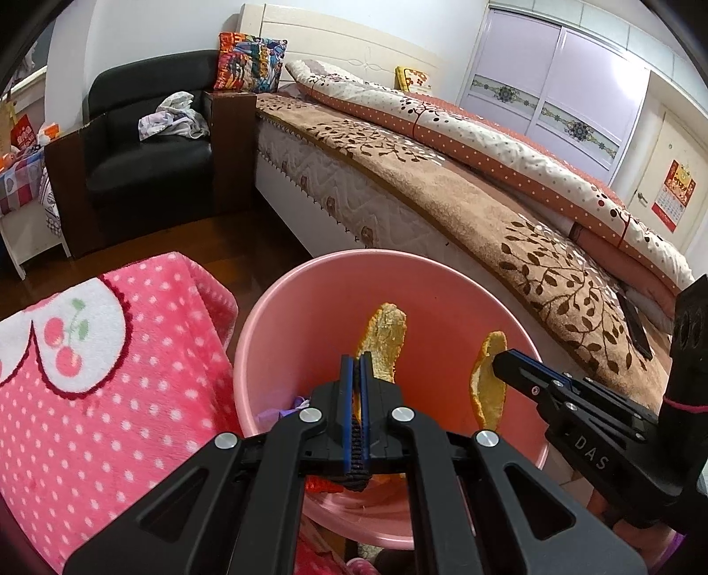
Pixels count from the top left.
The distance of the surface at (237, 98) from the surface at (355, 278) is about 0.98 m.
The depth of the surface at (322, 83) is 0.91 m.
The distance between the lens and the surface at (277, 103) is 0.92 m.
